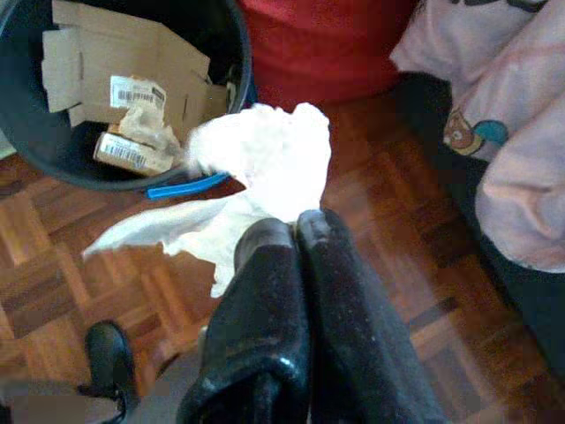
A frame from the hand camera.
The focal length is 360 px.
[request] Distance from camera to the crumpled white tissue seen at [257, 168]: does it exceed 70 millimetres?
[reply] Yep
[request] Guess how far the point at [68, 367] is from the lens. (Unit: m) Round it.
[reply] 0.64 metres
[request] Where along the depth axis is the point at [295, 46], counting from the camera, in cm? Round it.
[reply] 46 centimetres
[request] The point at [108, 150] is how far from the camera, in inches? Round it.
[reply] 20 inches
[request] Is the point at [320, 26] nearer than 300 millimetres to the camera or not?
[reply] Nope
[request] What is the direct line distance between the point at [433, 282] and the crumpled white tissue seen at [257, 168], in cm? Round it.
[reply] 64 centimetres
